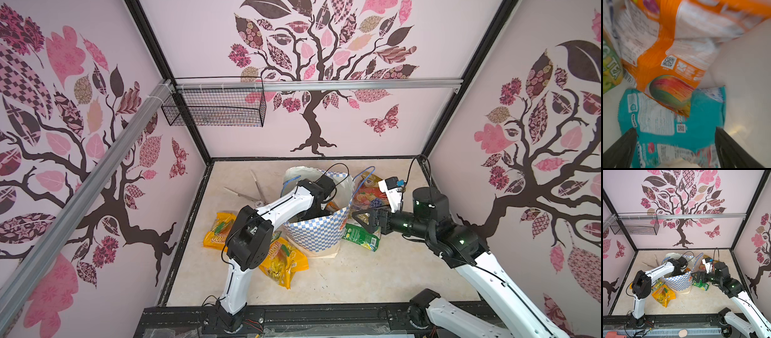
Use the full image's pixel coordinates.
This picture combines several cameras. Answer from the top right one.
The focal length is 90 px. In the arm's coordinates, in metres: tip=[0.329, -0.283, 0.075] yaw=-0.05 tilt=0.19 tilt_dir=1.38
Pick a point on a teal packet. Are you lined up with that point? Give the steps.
Teal packet: pixel (699, 123)
Spot straight below the gripper: (673, 111)
Gap right in the picture ≈ 0.036 m
Gap up in the picture ≈ -0.014 m
Picture right, in the arm's axes = (cos(yaw), sin(yaw)) = (cos(-0.05), sin(-0.05)) = (0.999, -0.050)
Picture up, in the arm's axes = (-sin(yaw), cos(yaw)) = (0.050, 0.999)
Move = gap right * picture right + gap up * picture up = 0.036 * (0.999, -0.050) + (-0.014) * (0.050, 0.999) = (0.035, -0.016) m
New position = tip + move = (0.329, -0.283) + (0.035, -0.016) = (0.364, -0.299) m
Length of the move = sqrt(0.035^2 + (-0.016)^2) = 0.038 m
Lined up (within 0.02 m)? 0.038 >= 0.02, so no
